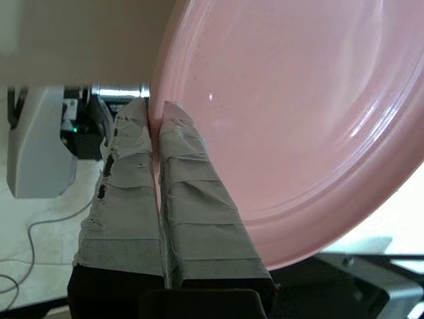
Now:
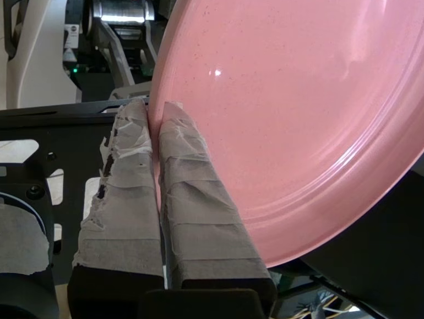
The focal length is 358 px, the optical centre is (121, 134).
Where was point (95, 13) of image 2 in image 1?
[93, 89]
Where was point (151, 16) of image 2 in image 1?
[146, 91]
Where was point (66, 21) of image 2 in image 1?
[65, 96]
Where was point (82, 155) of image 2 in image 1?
out of view
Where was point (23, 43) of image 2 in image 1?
[24, 117]
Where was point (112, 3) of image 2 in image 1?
[110, 81]
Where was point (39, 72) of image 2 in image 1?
[38, 141]
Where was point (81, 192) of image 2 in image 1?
out of view
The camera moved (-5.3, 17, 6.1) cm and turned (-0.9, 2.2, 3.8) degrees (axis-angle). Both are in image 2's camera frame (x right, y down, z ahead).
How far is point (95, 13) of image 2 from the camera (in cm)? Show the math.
Same point in image 1: (93, 89)
Lens distortion: small
With the camera's turn undone = (93, 89) rotated by (0.9, -2.2, -3.8) degrees = (76, 86)
Parallax in y = 86 − 13 = 73 px
Pixels from centre = 86 − 134 = -48 px
Depth = (focal length × move down − pixels from centre × move ahead) / parallax = (358 × 17 − (-48) × 6.1) / 73 = (6086 − (-292.8)) / 73 = 6378.8 / 73 = 87.4 cm
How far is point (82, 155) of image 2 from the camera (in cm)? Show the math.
Same point in image 1: out of view, so can't triangulate
Depth by eye ≈ 23.7 cm
